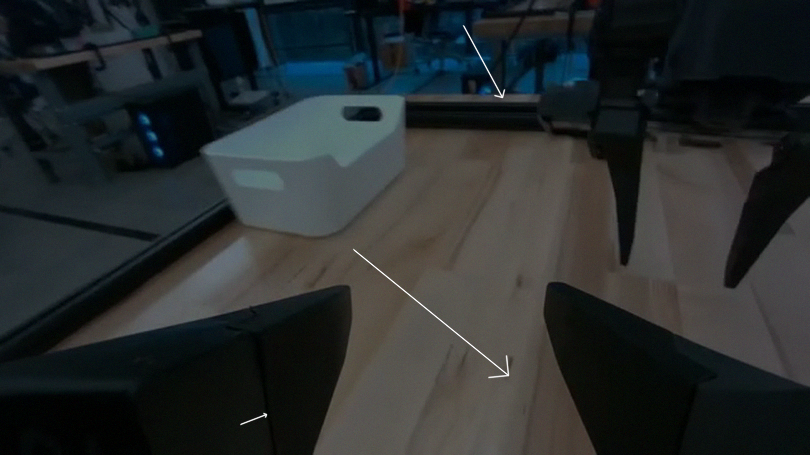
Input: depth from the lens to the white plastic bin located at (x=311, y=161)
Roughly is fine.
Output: Approximately 34 cm
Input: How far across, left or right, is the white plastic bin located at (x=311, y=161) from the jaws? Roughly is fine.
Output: 9 cm left
